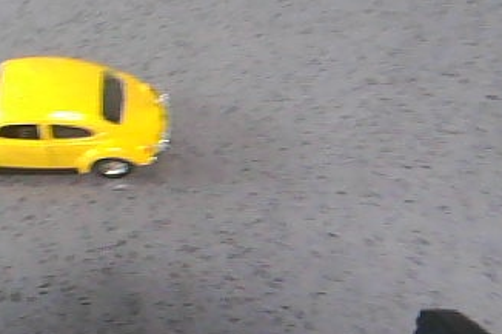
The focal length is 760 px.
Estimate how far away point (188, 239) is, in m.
0.32
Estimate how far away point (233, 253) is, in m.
0.32
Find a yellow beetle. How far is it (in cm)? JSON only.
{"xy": [77, 116], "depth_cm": 31.2}
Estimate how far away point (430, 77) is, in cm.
35.9
